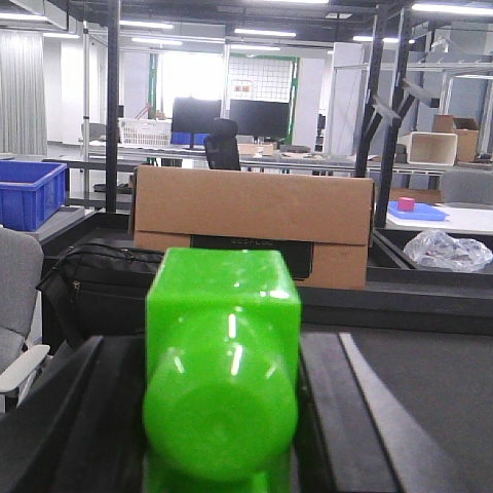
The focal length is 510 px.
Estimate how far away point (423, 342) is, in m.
0.942
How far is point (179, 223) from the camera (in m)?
0.972
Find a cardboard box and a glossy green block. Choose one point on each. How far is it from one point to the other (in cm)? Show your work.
Cardboard box: at (310, 218), depth ~ 96.9 cm
Glossy green block: at (224, 307), depth ~ 9.0 cm
Offset across the image ~ 18.7 cm
Depth offset = 96.9 - 9.0 = 87.9 cm
Total distance = sqrt(offset across the image**2 + depth offset**2) = sqrt(18.7**2 + 87.9**2) = 89.9 cm
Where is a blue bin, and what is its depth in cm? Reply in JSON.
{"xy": [19, 194], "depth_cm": 152.6}
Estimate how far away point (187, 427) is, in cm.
8.1
